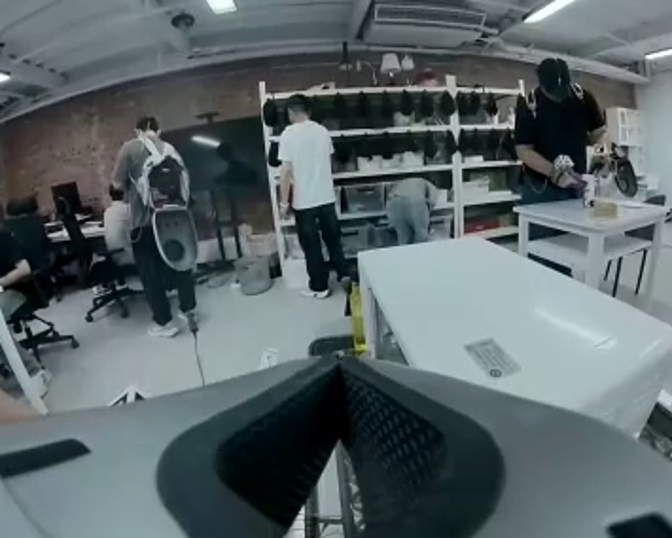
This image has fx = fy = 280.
What's the straight distance from point x=106, y=89 over to point x=512, y=133? Give it in feet. Leave out the unit. 17.8
What's the straight distance from point x=300, y=305 over to point x=122, y=377? Give it in feet. Leave out the unit. 5.0
What's the straight distance from point x=582, y=69 over to point x=313, y=188? Give it in feet. Leave out the unit. 16.4
Ranking point x=313, y=188 and point x=566, y=226 by distance from the camera, which comes out farther? point x=313, y=188
How far from the camera would you say point x=512, y=133 is? Give it in feet. Leave out the unit. 9.5
Quick one: depth of point x=106, y=89? Give it in feet. Leave out the unit. 9.2
How far away from the viewer does point x=122, y=377 sit? Give it in feet. Leave out the unit. 5.7
